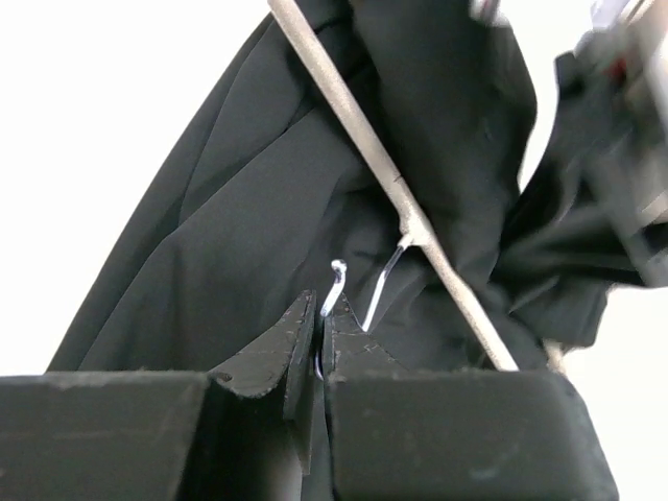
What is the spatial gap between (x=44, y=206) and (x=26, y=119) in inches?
1.43

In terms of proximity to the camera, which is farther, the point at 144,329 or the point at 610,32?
the point at 144,329

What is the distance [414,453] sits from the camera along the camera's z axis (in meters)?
0.030

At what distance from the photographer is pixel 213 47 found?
0.188 m

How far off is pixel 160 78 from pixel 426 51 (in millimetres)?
117

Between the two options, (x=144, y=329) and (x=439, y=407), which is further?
(x=144, y=329)

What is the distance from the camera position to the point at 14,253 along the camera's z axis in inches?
6.90

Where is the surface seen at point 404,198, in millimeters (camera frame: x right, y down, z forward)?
(31, -27, 190)

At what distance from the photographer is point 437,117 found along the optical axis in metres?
0.164

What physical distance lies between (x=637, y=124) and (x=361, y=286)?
0.412ft

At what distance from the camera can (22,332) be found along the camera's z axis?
18.1 centimetres

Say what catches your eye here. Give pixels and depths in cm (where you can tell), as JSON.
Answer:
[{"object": "hanger", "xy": [344, 110]}, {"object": "trousers", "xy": [240, 209], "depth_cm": 18.7}]

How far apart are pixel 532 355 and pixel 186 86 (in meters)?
0.250

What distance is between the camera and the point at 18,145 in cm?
17.0

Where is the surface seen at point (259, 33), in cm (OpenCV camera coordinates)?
(-3.7, -10.5, 19.1)

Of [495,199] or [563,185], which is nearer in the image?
[563,185]

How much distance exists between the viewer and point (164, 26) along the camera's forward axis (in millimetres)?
180

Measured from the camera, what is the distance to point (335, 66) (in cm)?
17.8
